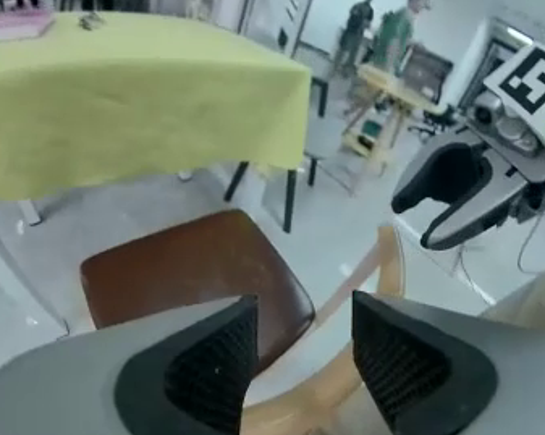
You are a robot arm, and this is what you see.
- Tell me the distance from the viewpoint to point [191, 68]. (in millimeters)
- Roughly 366 millimeters.
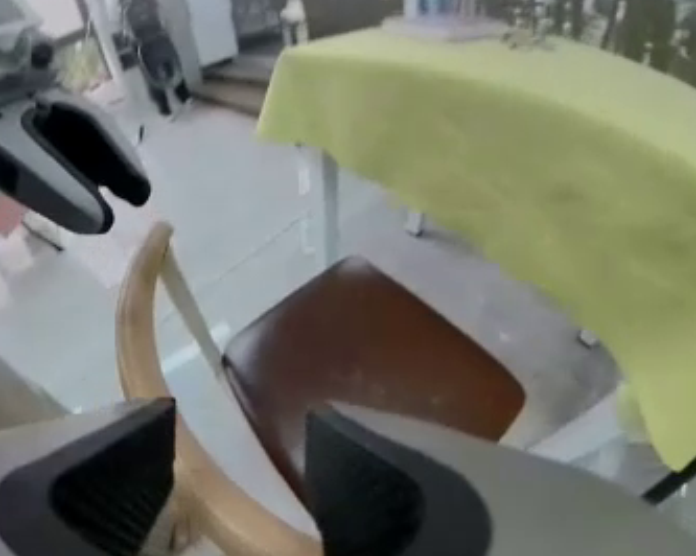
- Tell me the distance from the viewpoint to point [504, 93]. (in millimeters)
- Roughly 346 millimeters.
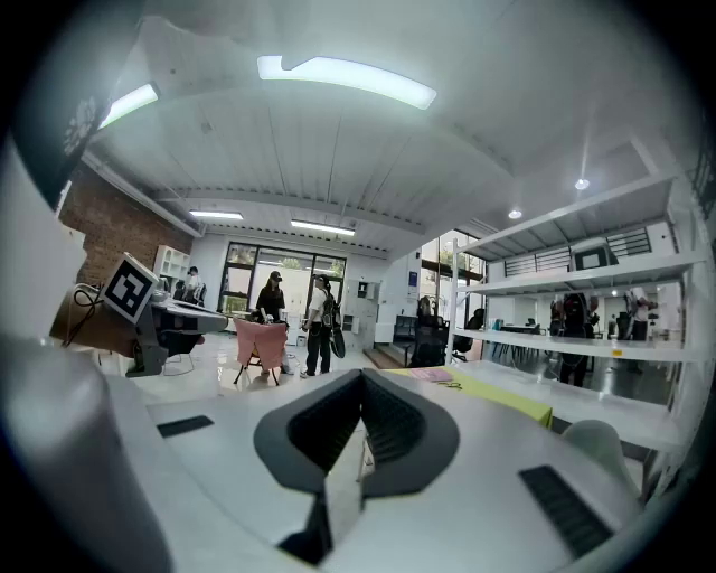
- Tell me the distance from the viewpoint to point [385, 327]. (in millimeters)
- Roughly 4323 millimeters.
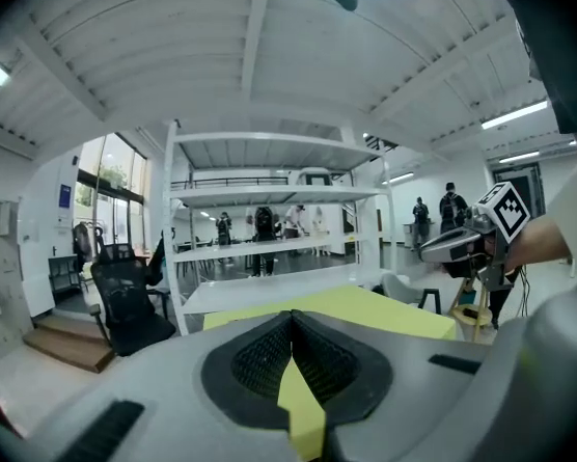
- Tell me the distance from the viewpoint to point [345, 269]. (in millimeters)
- Roughly 1734 millimeters.
